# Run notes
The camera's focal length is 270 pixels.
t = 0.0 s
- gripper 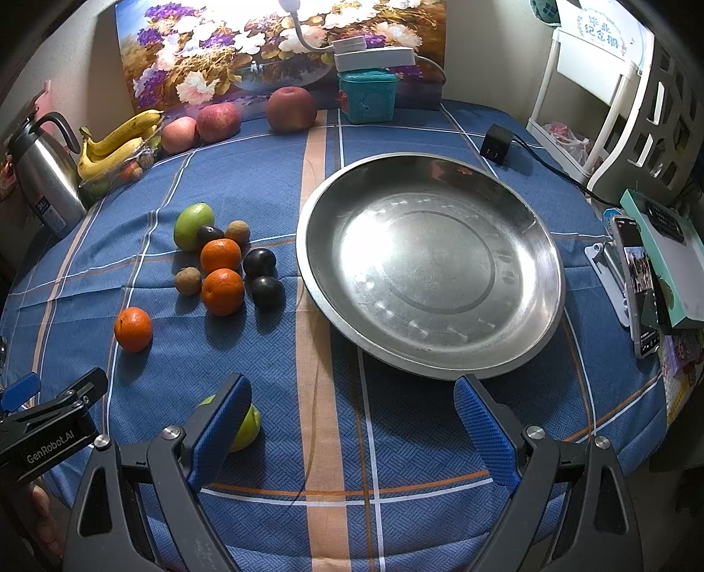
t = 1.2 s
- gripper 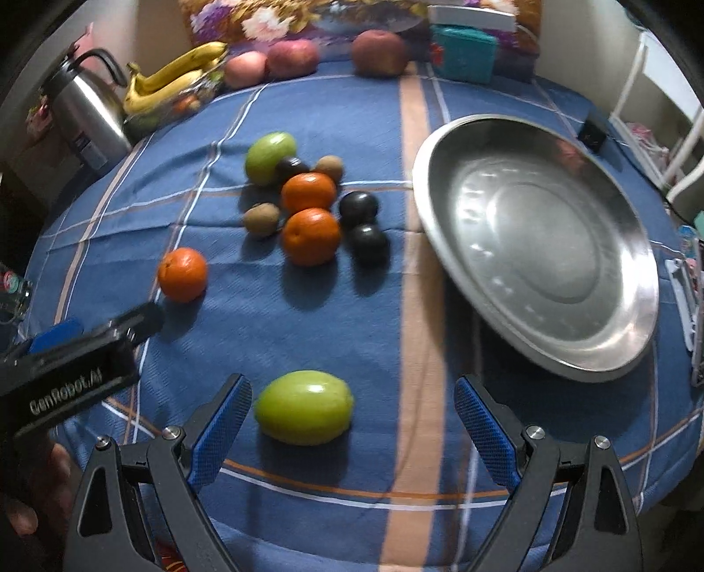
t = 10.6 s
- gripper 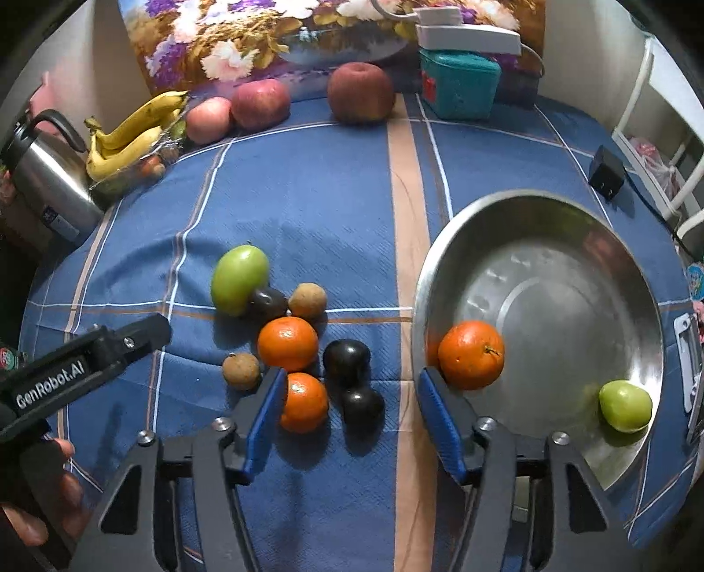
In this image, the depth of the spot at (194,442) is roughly 6.4 centimeters.
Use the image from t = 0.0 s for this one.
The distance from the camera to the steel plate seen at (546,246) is 20.4 centimeters.
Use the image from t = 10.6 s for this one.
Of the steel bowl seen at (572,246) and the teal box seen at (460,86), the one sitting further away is the teal box.
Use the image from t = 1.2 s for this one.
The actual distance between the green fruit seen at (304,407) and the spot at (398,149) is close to 21.0 centimeters.
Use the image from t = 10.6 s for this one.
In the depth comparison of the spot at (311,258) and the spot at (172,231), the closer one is the spot at (311,258).
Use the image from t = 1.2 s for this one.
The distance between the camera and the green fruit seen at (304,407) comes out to 11.7 centimeters.
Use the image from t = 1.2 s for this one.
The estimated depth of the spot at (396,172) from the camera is 19.7 centimeters.
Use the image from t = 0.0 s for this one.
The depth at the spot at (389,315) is 20.6 centimeters.
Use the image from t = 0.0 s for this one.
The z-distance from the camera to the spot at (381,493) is 14.4 centimeters.
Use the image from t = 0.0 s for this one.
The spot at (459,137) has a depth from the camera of 34.2 centimeters.
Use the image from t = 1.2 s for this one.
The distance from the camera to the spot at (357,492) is 12.5 centimeters.
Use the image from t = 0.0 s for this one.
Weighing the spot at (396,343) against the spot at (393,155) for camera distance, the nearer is the spot at (396,343).
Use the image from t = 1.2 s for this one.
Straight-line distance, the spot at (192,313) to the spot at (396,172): 19.1 centimeters.
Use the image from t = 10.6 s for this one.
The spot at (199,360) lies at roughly 18.2 centimeters from the camera.
